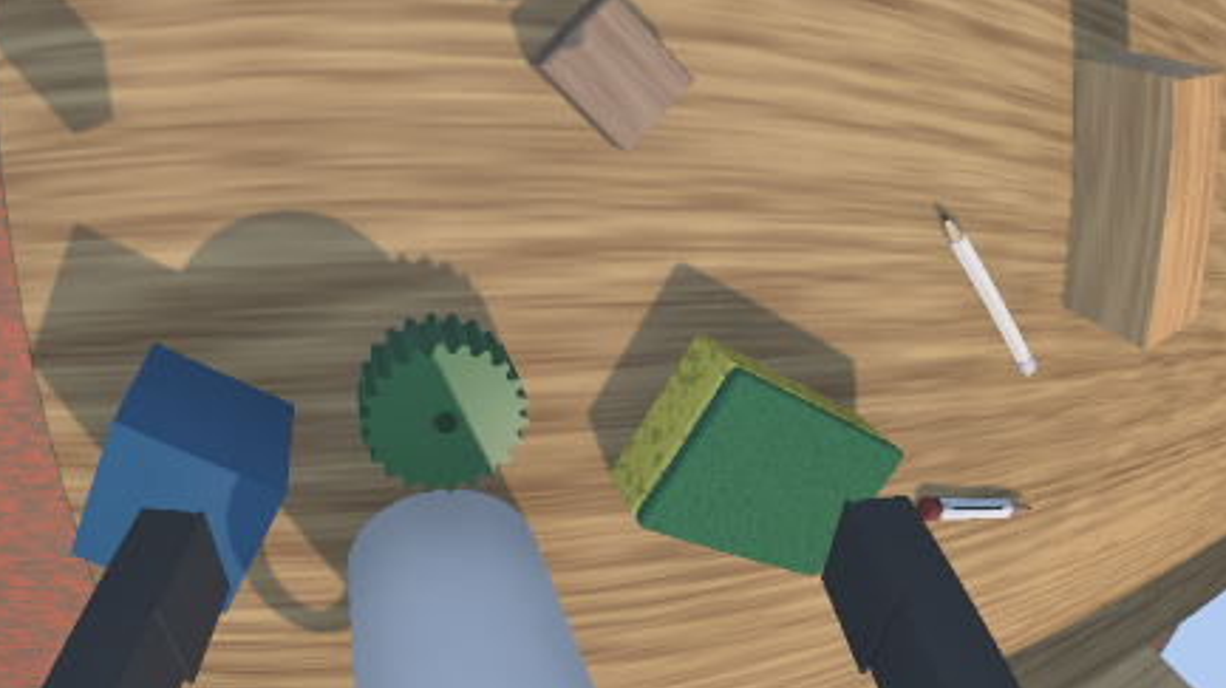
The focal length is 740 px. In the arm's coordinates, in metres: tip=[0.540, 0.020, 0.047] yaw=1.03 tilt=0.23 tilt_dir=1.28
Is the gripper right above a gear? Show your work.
Gear: pixel (431, 389)
Where the gripper would land: (454, 356)
Error right in the image ≈ -0.006 m
Error up in the image ≈ -0.009 m
Image right, in the arm's axes = (cos(yaw), sin(yaw)) = (cos(1.03), sin(1.03)) = (0.515, 0.857)
Image up, in the arm's axes = (-sin(yaw), cos(yaw)) = (-0.857, 0.515)
Move = error right × image right + error up × image up = -0.006 × (0.515, 0.857) + (-0.009) × (-0.857, 0.515) = (0.005, -0.010) m
New position = tip + move = (0.540, 0.020) + (0.005, -0.010) = (0.545, 0.010) m
Length of the move = √(0.005² + (-0.010)²) = 0.011 m
Lined up (within 0.02 m)? 0.011 < 0.02, so yes
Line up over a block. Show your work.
Block: pixel (191, 460)
Where the gripper would land: (454, 356)
Error right in the image ≈ -0.067 m
Error up in the image ≈ -0.009 m
Image right, in the arm's axes = (cos(yaw), sin(yaw)) = (cos(1.03), sin(1.03)) = (0.515, 0.857)
Image up, in the arm's axes = (-sin(yaw), cos(yaw)) = (-0.857, 0.515)
Move = error right × image right + error up × image up = -0.067 × (0.515, 0.857) + (-0.009) × (-0.857, 0.515) = (-0.027, -0.062) m
New position = tip + move = (0.540, 0.020) + (-0.027, -0.062) = (0.513, -0.042) m
Length of the move = √((-0.027)² + (-0.062)²) = 0.068 m
Lined up already (within 0.02 m)? 0.068 ≥ 0.02, so no
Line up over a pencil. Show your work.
Pencil: pixel (989, 295)
Where the gripper would land: (454, 356)
Error right in the image ≈ 0.209 m
Error up in the image ≈ -0.010 m (as if seen from straight overhead; perspective puts the point's pixel above the landing spot)
Image right, in the arm's axes = (cos(yaw), sin(yaw)) = (cos(1.03), sin(1.03)) = (0.515, 0.857)
Image up, in the arm's axes = (-sin(yaw), cos(yaw)) = (-0.857, 0.515)
Move = error right × image right + error up × image up = 0.209 × (0.515, 0.857) + (-0.010) × (-0.857, 0.515) = (0.116, 0.174) m
New position = tip + move = (0.540, 0.020) + (0.116, 0.174) = (0.656, 0.194) m
Length of the move = √(0.116² + 0.174²) = 0.209 m
Lined up already (within 0.02 m)? 0.209 ≥ 0.02, so no
